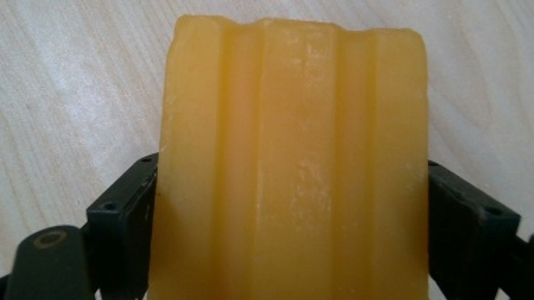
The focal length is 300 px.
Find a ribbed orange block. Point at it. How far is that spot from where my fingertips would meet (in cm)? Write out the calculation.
Where the fingertips would meet: pixel (277, 164), depth ≈ 11.2 cm
Ribbed orange block: pixel (292, 230), depth ≈ 7.2 cm
Ahead = object depth - fingertip depth = 7.2 - 11.2 = -4.0 cm
Right of the fingertips ≈ 0.0 cm
Down from the fingertips ≈ 1.4 cm
Total distance = √(ahead² + right² + down²) = √((-4.0)² + 0.0² + 1.4²) = 4.2 cm
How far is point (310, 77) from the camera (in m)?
0.075
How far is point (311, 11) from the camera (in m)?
0.116
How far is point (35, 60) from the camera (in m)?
0.110
